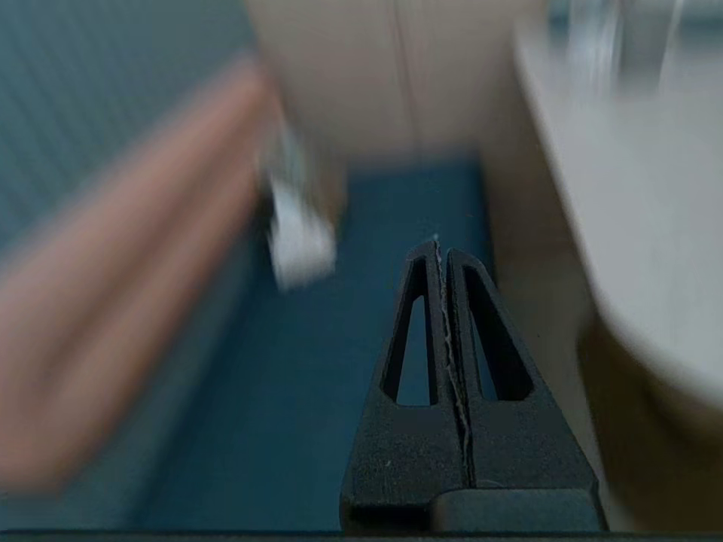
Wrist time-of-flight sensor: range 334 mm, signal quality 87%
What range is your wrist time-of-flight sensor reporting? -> My wrist time-of-flight sensor is reporting a range of 334 mm.
So is the bench seat seen at column 332, row 362 further from the camera than 190 centimetres, would you say? -> no
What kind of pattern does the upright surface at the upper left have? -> Blurred parallel lines or ridges
What's the camera depth reading for the spot at pixel column 552, row 237? Tell me briefly. -> Roughly 165.9 centimetres from the viewpoint.
Depth to the spot at pixel column 240, row 59, please. Tell me briefly. -> Estimated at 120.4 centimetres.
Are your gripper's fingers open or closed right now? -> My gripper's two fingers are closed, with their tips together.
Which one is more in the foreground, the spot at pixel column 53, row 296 or the spot at pixel column 721, row 286? Reply in plain English. -> The spot at pixel column 721, row 286, by the look of it.
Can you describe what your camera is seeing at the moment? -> My black gripper points toward a dark blue padded seat, with a pale, round-edged surface like a tabletop on the right. A blurred bare arm or leg stretches in from the left, near a small whitish item. Most of the view is out of focus, and there is a beige panelled surface at the back.
